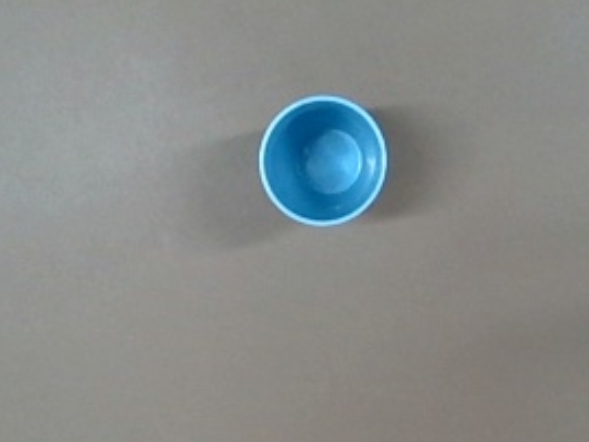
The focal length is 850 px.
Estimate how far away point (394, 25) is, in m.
0.604
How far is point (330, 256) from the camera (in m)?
0.634
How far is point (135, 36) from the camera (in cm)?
60.6
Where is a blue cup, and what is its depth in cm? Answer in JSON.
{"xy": [324, 148], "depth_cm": 61.4}
